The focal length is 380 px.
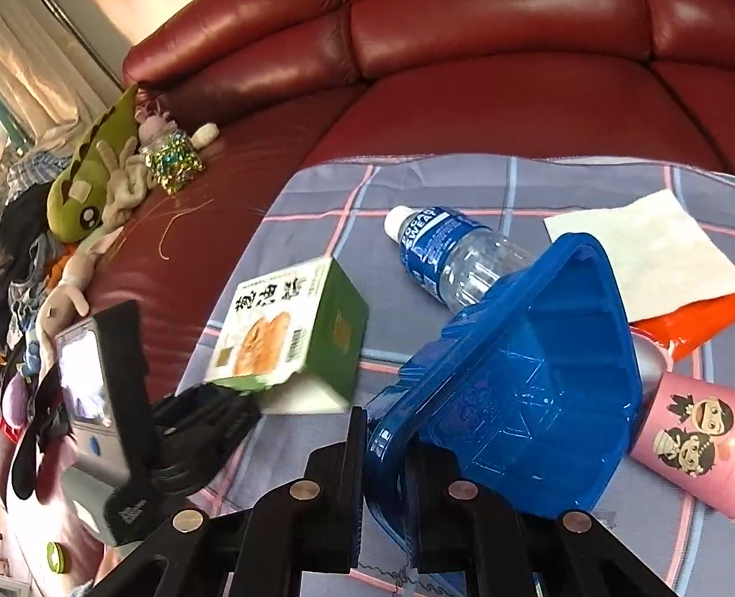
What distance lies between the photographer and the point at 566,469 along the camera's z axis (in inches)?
5.75

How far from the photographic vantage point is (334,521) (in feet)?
0.22

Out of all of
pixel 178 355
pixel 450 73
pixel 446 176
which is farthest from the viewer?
pixel 450 73

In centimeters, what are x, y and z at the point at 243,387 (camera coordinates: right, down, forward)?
(-8.2, 5.8, 23.4)

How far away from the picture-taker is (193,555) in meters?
0.05

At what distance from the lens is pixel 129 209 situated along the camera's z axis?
85.3 cm

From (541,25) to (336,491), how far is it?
2.917 ft

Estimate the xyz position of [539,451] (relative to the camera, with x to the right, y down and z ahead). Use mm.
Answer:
(85, 75, 160)

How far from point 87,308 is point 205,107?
741 millimetres

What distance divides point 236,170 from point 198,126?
0.57m

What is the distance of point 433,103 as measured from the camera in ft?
1.98

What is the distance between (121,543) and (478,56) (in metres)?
0.92

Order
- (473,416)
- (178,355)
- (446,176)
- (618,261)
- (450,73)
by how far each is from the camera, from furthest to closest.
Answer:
(450,73) → (178,355) → (446,176) → (618,261) → (473,416)

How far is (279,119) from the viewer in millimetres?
823

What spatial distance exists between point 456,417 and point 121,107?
1.36m

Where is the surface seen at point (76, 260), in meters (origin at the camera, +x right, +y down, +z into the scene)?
(-0.733, -0.112, 0.730)

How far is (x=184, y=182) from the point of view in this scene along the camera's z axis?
2.395 feet

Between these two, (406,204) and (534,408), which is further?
(406,204)

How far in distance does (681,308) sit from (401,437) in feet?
0.75

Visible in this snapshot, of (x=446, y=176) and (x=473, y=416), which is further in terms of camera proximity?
(x=446, y=176)

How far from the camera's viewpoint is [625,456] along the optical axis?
0.17m

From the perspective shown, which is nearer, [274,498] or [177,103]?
[274,498]

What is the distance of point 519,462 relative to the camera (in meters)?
0.16
